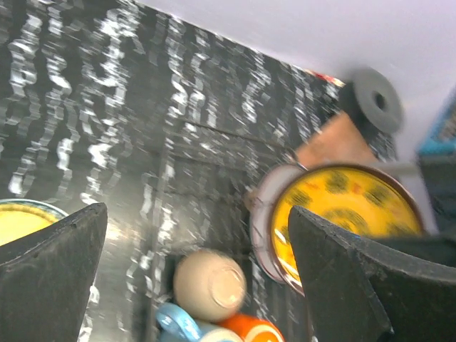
Question: Would nudging the camera leftward bring the woven-look yellow plate at pixel (10, 219) closer to the middle of the view?
Answer: yes

Question: Moving sideways, through which edge could the woven-look yellow plate at pixel (10, 219) leave the frame after the shorter trip: left or right?
Answer: left

